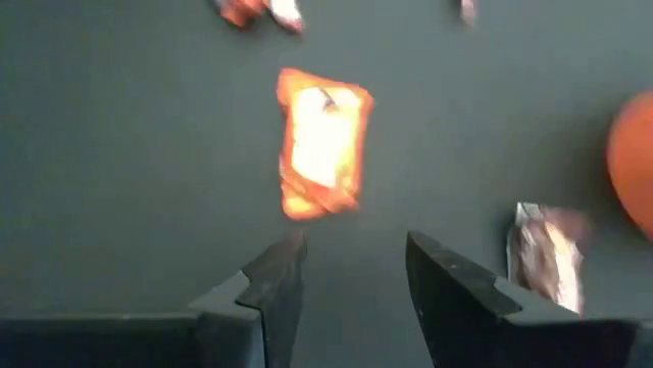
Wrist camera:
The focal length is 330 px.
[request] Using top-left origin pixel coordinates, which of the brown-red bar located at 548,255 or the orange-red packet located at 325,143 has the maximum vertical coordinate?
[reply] The brown-red bar.
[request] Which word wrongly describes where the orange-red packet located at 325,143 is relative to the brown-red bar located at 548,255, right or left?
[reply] Right.
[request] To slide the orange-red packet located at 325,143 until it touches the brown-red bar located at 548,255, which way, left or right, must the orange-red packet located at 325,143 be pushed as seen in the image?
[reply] Right.
